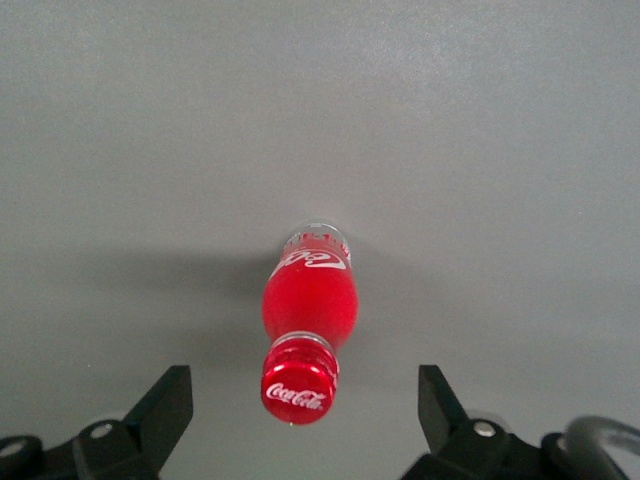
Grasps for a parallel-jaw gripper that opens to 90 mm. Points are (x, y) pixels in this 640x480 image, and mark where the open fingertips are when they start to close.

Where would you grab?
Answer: [[242, 341], [364, 350]]

